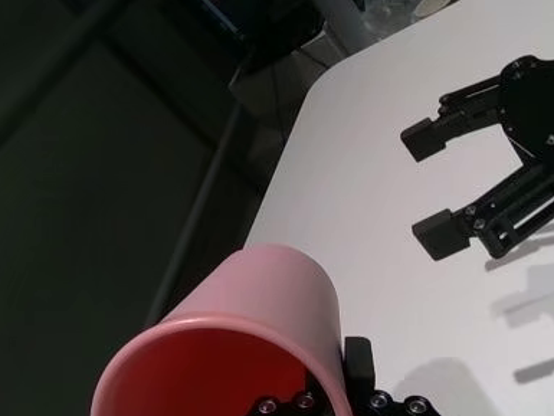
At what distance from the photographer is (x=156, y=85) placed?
1373 mm

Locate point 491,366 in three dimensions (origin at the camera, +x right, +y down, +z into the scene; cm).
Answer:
(11.9, 8.8, 30.8)

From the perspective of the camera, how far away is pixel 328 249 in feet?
1.596

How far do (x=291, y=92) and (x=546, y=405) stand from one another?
968mm

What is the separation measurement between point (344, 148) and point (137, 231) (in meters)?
0.672

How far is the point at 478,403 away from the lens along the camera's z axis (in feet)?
0.977

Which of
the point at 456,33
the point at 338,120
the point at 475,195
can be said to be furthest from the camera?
the point at 338,120

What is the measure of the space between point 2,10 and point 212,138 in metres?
0.558

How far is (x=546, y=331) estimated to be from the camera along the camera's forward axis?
0.981ft

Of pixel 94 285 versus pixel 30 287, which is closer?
pixel 30 287

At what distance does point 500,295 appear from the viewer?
0.335 m

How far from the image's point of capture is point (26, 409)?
0.848 meters

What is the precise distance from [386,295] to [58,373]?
68.7 centimetres

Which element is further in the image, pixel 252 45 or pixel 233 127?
pixel 233 127

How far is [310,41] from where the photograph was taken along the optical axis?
111.1 cm

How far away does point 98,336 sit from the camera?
3.245 feet

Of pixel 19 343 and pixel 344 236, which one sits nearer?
pixel 344 236

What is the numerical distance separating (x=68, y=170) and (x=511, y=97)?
3.145 ft

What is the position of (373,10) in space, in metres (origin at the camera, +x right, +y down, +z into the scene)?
(0.182, -0.372, 1.045)

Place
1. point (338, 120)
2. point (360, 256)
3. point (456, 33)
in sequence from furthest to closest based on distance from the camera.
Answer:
point (338, 120) → point (456, 33) → point (360, 256)

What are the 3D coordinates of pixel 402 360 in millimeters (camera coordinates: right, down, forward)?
(79, 96, 352)

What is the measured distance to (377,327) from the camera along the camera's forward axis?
0.385 metres

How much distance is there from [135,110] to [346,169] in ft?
2.747
